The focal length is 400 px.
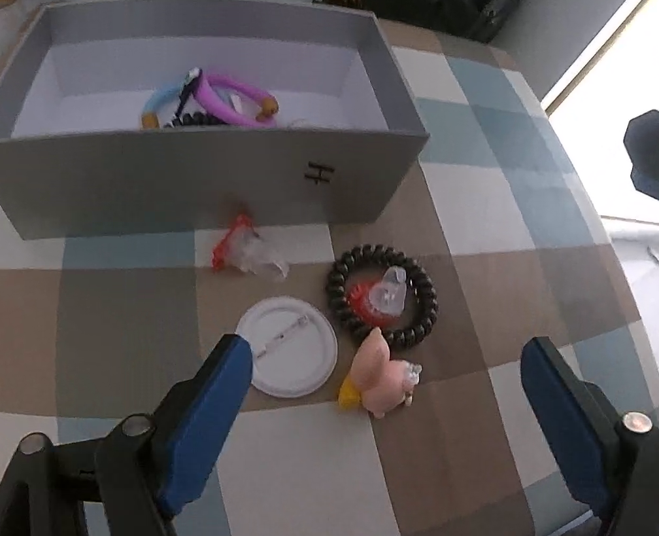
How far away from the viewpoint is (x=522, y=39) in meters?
0.430

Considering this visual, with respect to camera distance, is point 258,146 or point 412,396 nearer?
point 258,146

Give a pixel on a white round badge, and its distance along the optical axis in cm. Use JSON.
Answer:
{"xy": [291, 349], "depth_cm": 16.1}

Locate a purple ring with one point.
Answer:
[242,97]

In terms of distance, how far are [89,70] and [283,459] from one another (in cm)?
21.4

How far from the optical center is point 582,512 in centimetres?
14.9

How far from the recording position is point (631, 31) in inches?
11.67

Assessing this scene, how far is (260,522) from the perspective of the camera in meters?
0.128

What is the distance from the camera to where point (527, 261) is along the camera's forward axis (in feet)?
0.708

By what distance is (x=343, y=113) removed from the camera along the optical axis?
0.749 feet

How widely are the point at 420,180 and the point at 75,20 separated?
0.213 meters

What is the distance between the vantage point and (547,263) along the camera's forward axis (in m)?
0.220

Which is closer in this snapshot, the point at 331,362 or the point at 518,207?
the point at 331,362

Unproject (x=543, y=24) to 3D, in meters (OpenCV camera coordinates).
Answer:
(0.262, -0.306, 0.387)

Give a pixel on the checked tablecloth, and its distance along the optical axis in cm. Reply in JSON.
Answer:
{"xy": [484, 199], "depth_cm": 22.9}

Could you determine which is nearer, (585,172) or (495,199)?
(495,199)

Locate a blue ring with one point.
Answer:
(158, 101)

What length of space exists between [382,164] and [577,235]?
6.60 inches

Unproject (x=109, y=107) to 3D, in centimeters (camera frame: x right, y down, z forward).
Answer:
(-12.6, -8.5, 18.8)

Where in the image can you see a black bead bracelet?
(382,297)

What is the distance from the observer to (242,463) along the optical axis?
0.450ft

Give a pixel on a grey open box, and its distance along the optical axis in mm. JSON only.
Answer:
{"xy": [189, 186], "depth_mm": 146}
